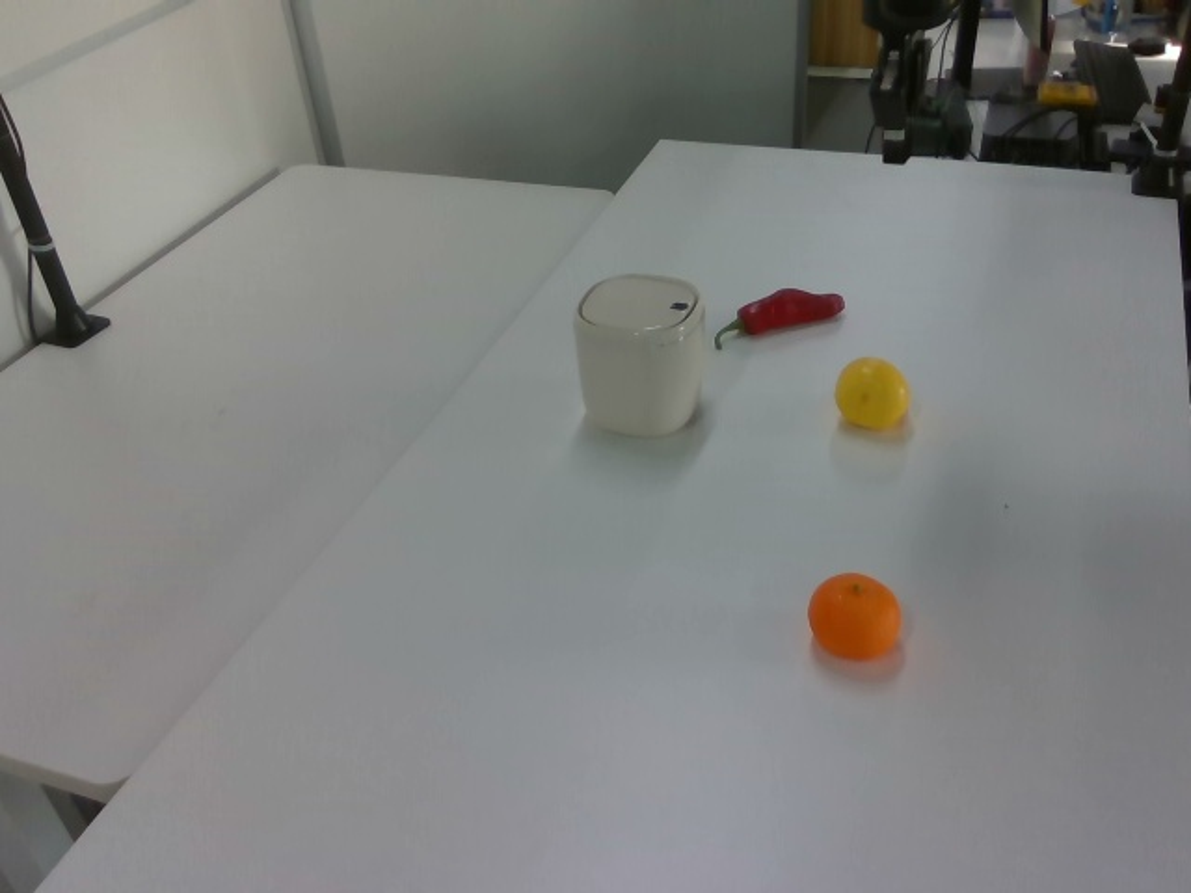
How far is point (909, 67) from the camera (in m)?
0.978
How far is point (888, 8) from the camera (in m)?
0.944
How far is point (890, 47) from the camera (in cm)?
96.1
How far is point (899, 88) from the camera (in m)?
0.956
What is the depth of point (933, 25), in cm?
94.8
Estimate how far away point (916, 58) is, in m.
0.975
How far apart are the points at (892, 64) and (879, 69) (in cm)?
3.2
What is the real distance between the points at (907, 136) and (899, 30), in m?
0.108
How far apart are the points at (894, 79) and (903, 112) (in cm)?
3.5
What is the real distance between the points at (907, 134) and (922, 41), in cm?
8.0
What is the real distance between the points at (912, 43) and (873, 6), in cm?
5.0
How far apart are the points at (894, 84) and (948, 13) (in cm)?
7.5
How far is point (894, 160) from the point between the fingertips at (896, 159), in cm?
0.9
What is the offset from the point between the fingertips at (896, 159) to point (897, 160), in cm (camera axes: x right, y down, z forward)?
-0.1, 0.4, -0.9
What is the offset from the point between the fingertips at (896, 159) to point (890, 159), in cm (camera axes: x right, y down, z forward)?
-0.8, 0.3, -1.3
